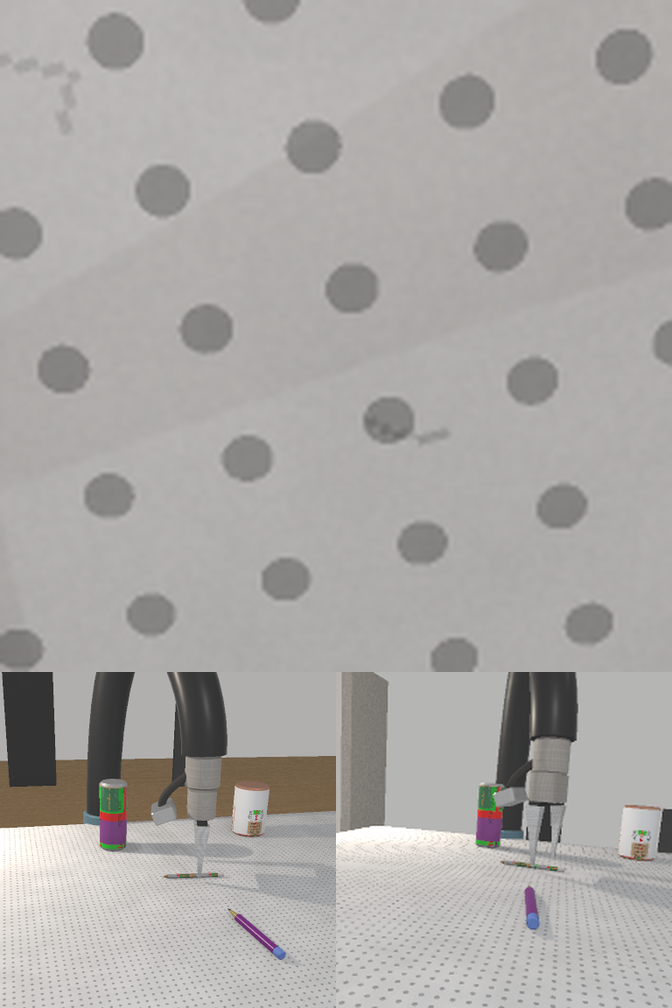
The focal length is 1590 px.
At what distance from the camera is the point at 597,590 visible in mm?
117

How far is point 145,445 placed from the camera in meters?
0.109

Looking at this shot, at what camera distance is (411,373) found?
0.357ft

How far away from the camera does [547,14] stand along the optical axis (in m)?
0.101

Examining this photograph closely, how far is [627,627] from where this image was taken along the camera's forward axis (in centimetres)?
11.8

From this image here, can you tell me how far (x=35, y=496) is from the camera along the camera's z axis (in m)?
0.110

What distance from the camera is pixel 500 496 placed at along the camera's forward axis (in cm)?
11.3
